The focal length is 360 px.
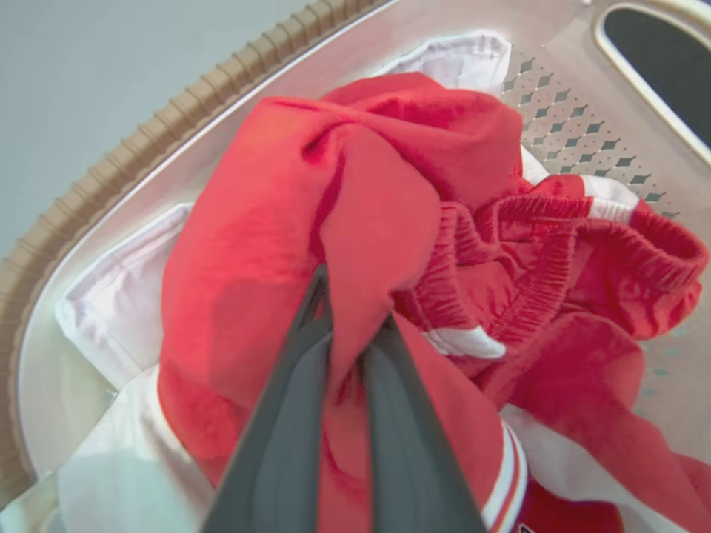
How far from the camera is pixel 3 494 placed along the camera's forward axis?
0.271 ft

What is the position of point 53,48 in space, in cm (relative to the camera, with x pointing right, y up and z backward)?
(-21.3, 15.6, -24.1)

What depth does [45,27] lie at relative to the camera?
24.2cm

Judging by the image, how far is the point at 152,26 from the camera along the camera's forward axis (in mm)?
248

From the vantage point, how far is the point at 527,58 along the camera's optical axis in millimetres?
202

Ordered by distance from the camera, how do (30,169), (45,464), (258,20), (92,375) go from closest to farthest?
(45,464), (92,375), (30,169), (258,20)

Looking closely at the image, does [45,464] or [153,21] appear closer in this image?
[45,464]

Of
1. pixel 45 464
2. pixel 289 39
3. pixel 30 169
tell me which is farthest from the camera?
pixel 30 169

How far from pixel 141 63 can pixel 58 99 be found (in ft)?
0.205

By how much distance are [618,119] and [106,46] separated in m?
0.321

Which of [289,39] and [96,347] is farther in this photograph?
[289,39]

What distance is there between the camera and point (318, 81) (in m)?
0.167

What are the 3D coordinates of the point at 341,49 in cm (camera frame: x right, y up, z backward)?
(-0.7, 9.9, -16.8)

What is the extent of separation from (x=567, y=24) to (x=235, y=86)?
16.3cm

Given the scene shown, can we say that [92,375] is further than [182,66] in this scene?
No

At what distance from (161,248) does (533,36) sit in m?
0.208

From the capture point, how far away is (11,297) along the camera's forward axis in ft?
0.306

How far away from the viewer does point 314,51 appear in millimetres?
159

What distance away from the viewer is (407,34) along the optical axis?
187 mm

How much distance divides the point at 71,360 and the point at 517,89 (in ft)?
0.824

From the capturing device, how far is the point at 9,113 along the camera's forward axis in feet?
0.758

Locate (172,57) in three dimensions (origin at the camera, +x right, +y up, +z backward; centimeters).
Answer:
(-12.8, 14.7, -25.0)
